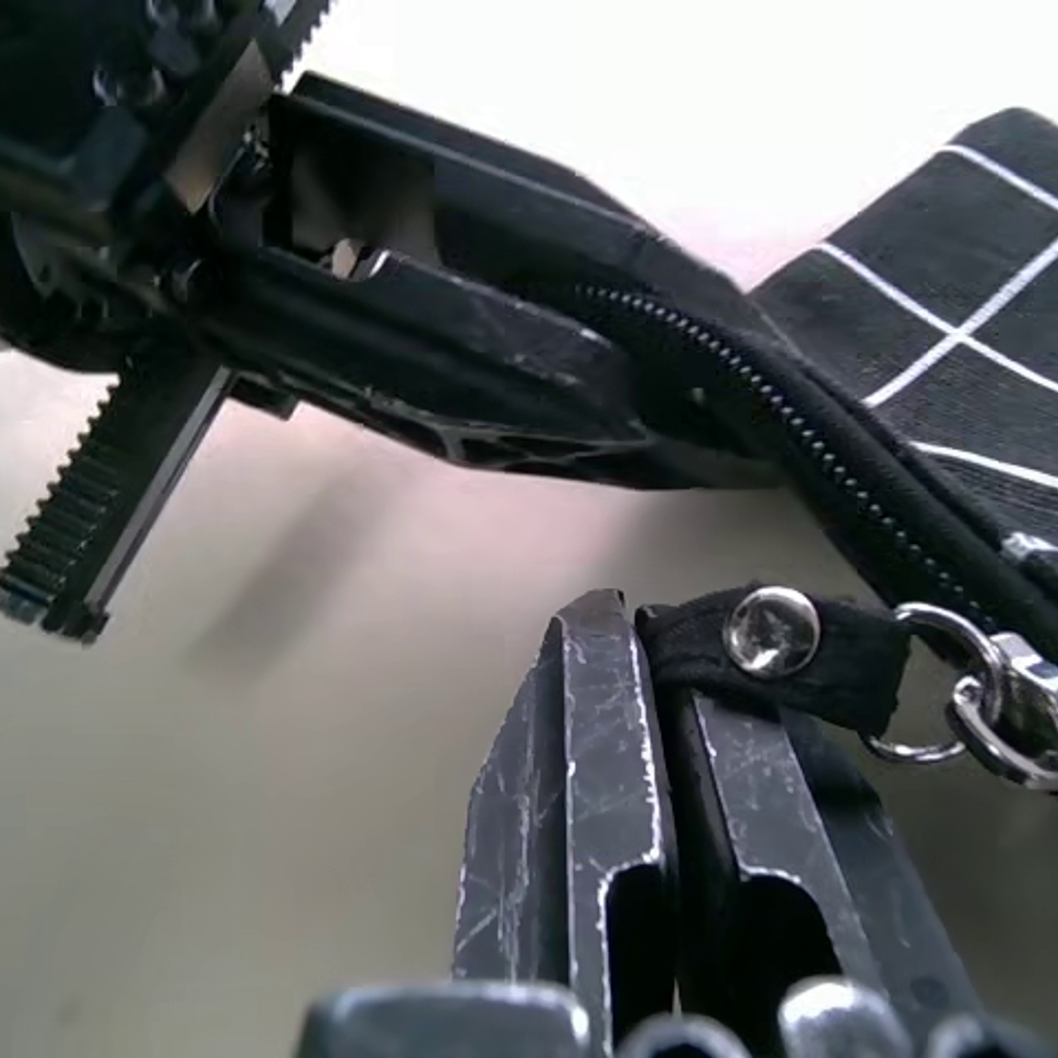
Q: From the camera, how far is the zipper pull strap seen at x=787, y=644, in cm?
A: About 7.2 centimetres.
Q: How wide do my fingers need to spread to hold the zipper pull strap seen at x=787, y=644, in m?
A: About 0.011 metres.
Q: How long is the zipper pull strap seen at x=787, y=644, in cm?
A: About 2.4 centimetres.
